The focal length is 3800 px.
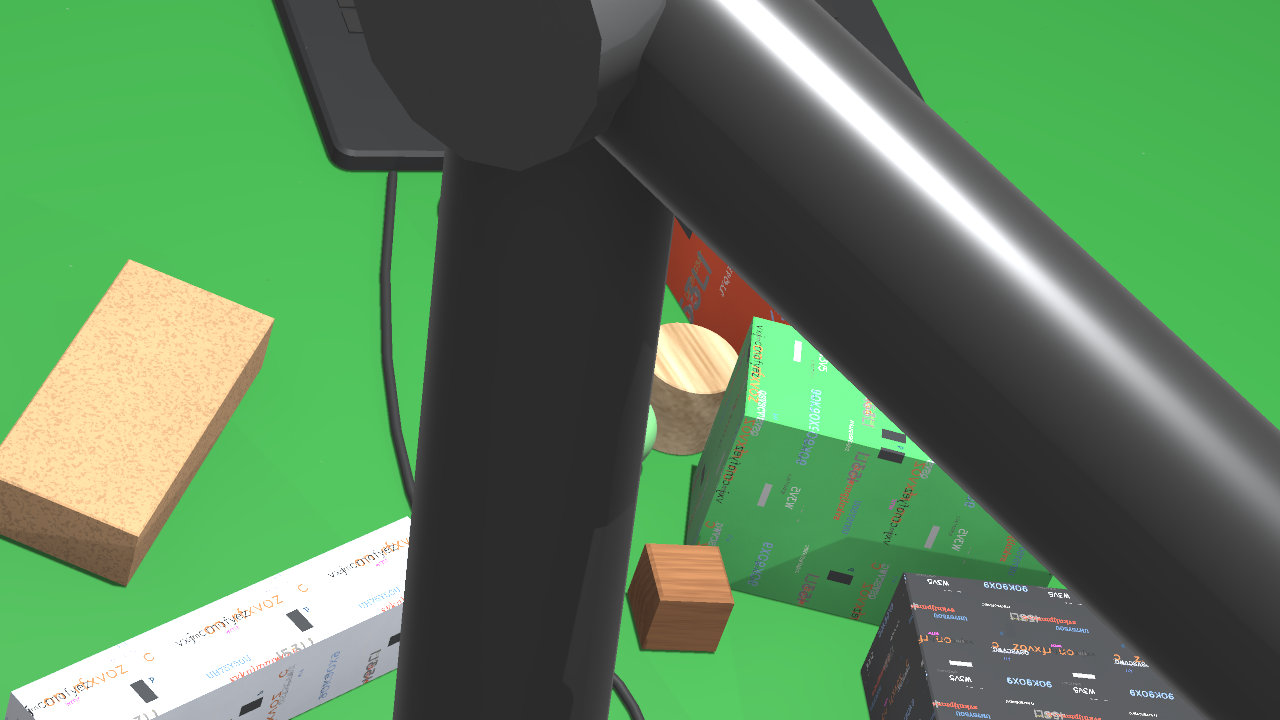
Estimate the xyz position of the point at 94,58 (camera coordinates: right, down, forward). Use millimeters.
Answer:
(-252, -139, 1756)

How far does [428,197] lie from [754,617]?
276 mm

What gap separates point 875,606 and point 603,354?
610 millimetres

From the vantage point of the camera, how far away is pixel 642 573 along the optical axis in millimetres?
1568

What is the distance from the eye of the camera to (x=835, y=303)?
92.9cm

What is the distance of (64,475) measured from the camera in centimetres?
151.0

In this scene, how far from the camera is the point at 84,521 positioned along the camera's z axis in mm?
1500

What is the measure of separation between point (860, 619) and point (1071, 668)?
113mm

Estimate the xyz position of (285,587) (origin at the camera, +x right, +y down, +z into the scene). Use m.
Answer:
(-0.138, 0.088, 1.476)

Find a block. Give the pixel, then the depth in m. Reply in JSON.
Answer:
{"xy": [680, 597], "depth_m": 1.547}

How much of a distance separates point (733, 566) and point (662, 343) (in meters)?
0.113

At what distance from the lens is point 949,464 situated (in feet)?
3.056

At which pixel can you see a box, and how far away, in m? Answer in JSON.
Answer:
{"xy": [127, 420], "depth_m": 1.542}

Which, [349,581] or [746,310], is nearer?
[349,581]

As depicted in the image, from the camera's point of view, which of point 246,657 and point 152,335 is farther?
point 152,335

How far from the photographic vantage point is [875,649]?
157.3 centimetres

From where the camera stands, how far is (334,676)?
58.60 inches

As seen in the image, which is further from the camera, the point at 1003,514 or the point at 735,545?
the point at 735,545

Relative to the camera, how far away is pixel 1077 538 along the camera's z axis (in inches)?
35.87
